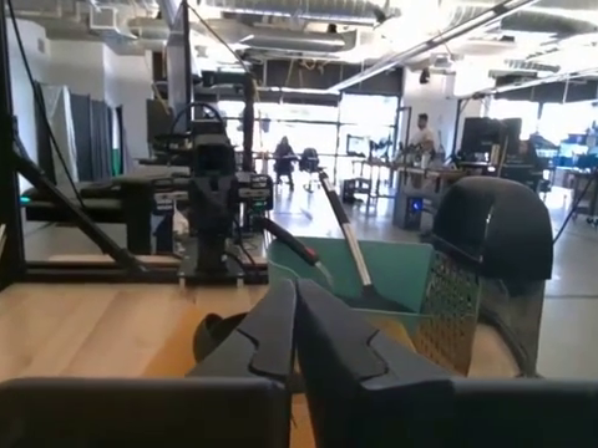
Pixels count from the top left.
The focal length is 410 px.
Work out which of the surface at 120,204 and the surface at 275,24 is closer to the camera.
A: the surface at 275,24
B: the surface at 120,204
B
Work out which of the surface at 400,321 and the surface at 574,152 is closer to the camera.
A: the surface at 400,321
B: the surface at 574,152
A
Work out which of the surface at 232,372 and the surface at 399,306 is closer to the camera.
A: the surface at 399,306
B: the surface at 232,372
B
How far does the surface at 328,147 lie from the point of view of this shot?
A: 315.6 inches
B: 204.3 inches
B
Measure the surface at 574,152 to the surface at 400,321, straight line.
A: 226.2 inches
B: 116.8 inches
A
